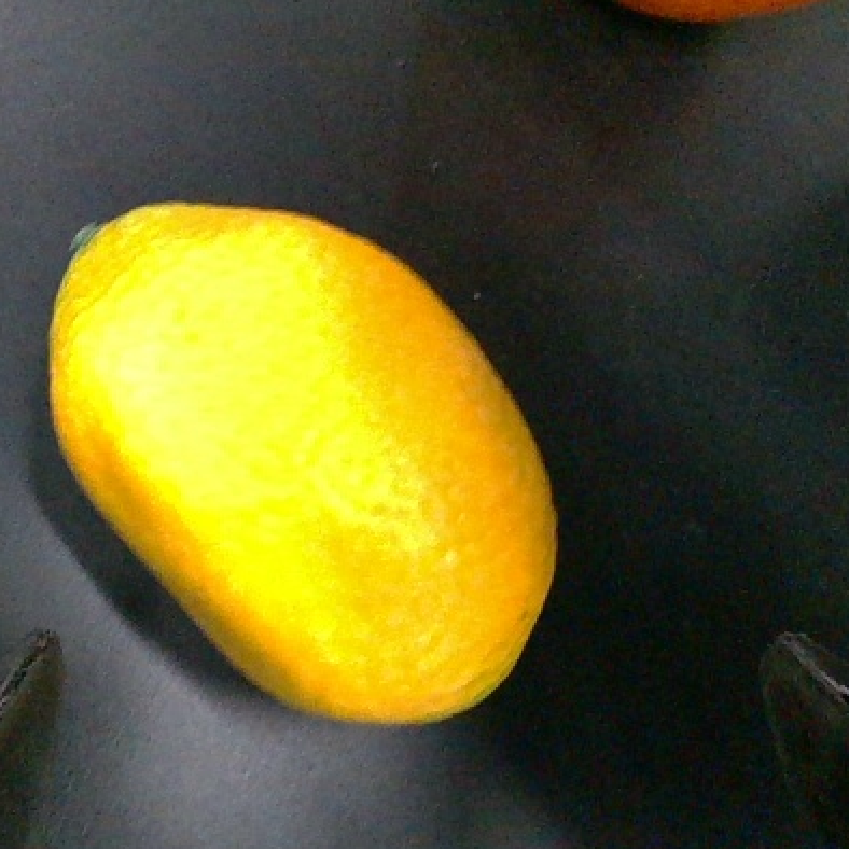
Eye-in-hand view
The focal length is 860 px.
### State whether the lemon @ (x=285, y=423) appears left or right of the gripper. Answer in a sentence.
With respect to the fingers, the lemon @ (x=285, y=423) is located on the left.

### In the picture from the camera on the wrist, what's the up/down difference between the lemon @ (x=285, y=423) and the gripper's direction line? No need to be exact. Answer in a sentence.
In the end effector frame, the vertical misalignment between the approach axis and the lemon @ (x=285, y=423) is 3cm up.

### What's the distance from my viewpoint to the lemon @ (x=285, y=423)? No need to be exact. Answer in a sentence.
From where the picture was taken, the lemon @ (x=285, y=423) is about 9cm away.

